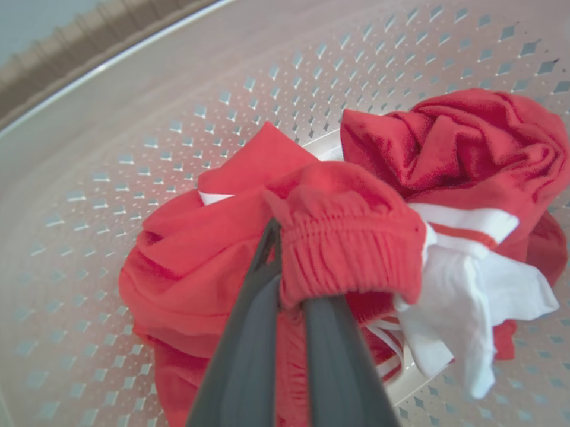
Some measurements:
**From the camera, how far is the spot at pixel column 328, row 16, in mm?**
111 mm.

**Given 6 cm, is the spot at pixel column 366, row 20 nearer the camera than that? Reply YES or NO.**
NO.

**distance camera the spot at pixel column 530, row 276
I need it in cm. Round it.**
15 cm.

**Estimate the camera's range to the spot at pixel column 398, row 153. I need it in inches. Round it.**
5 in.

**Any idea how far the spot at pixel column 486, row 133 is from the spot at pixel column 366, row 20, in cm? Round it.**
7 cm.

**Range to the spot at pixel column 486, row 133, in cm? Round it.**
11 cm.

